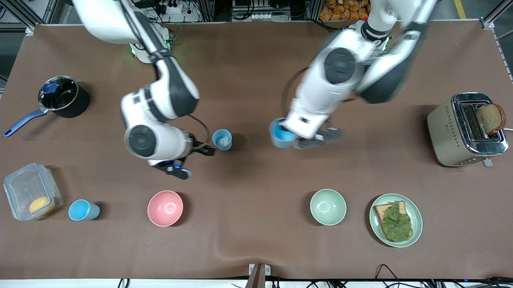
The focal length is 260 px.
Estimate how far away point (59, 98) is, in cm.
119.3
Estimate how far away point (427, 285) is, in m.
0.934
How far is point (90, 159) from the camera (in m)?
1.116
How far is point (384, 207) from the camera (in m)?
1.003
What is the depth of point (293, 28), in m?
1.323
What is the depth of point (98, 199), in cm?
106.1
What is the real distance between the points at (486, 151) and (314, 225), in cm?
64.6
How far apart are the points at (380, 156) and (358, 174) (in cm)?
13.1
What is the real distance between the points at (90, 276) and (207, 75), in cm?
93.3
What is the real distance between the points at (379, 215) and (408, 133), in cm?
38.6
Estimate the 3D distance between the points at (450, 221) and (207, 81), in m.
1.157
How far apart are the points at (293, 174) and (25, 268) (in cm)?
106.4
